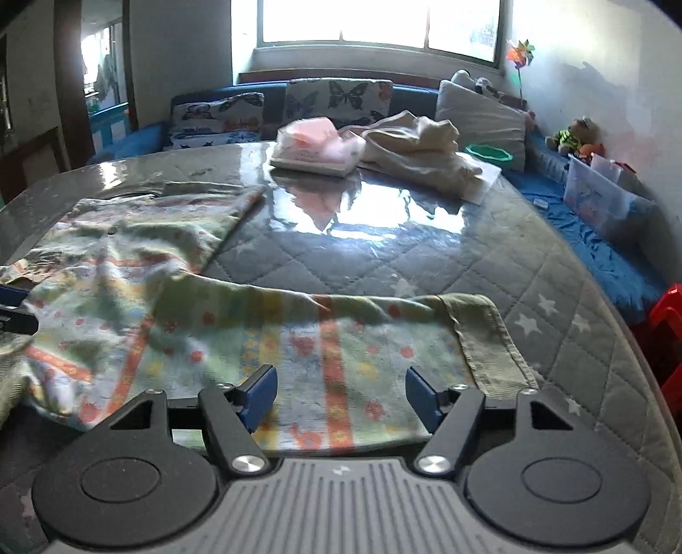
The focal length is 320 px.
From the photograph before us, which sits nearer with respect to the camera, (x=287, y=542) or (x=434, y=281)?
(x=287, y=542)

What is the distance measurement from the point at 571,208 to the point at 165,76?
2.52 metres

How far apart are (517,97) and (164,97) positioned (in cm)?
253.0

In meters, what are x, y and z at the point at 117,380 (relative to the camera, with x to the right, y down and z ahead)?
(-0.139, 0.053, 0.155)

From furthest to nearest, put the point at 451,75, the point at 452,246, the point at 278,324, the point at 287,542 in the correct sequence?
1. the point at 451,75
2. the point at 452,246
3. the point at 278,324
4. the point at 287,542

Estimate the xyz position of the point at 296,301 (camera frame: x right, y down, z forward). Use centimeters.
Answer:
(-3.0, 0.4, 20.9)

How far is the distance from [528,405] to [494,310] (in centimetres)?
14.3

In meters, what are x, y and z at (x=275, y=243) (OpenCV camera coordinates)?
(-0.059, -0.047, 0.281)

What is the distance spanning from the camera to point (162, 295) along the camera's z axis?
0.20 m

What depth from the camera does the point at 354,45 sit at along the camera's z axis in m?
1.91

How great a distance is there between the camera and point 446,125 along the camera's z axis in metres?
0.41

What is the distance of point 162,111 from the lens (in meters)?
1.66

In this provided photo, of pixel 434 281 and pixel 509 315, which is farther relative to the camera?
pixel 434 281

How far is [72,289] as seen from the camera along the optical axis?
0.714 feet

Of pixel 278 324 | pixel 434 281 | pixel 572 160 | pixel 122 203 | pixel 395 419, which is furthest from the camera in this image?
pixel 572 160

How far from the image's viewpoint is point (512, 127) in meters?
1.51

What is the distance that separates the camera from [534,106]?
64.69 inches

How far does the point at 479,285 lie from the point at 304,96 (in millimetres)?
1739

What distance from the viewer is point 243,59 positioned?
1.72 m

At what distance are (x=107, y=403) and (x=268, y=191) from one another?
0.30 metres

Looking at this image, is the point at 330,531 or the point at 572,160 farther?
the point at 572,160

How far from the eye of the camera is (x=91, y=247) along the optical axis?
277mm

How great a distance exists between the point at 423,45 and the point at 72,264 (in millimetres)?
2867
